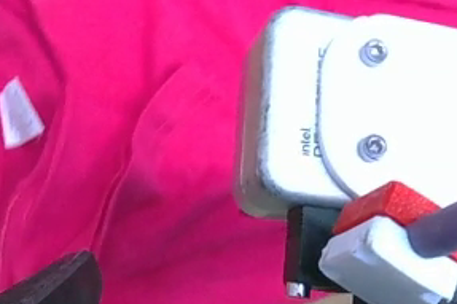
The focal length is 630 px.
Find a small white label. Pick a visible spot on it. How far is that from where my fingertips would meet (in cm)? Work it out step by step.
Where the fingertips would meet: at (234, 265), depth ≈ 14.9 cm
Small white label: at (19, 112), depth ≈ 28.7 cm
Ahead = object depth - fingertip depth = 28.7 - 14.9 = 13.8 cm
Right of the fingertips ≈ -10.5 cm
Down from the fingertips ≈ -5.5 cm
Distance = √(ahead² + right² + down²) = √(13.8² + (-10.5)² + (-5.5)²) = 18.2 cm
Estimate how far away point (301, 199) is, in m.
0.12
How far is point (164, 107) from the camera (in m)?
0.32
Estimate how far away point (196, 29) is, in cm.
34.6
